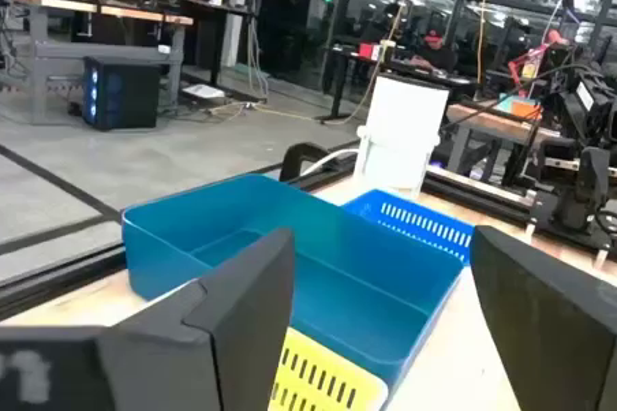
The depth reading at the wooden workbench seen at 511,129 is 196.4cm.
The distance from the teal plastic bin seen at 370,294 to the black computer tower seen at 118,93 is 305.6cm.
